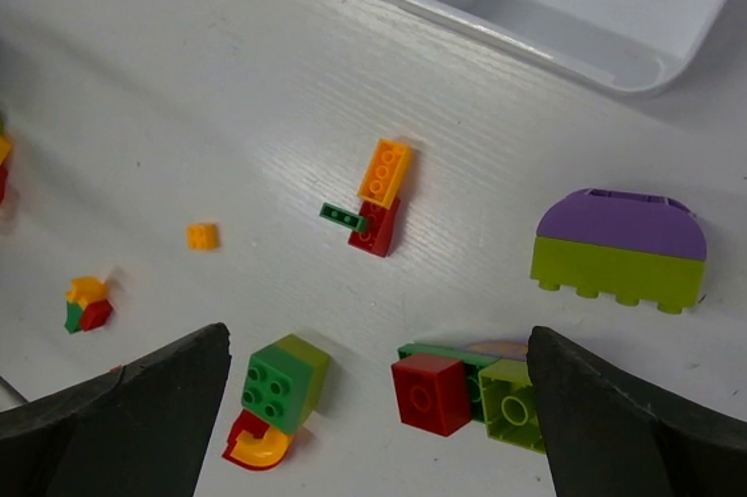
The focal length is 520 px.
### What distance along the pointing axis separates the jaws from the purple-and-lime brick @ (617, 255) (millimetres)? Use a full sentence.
The gripper's remaining advance to be level with the purple-and-lime brick @ (617, 255) is 56 mm.

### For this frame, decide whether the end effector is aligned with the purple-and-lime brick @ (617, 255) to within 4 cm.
no

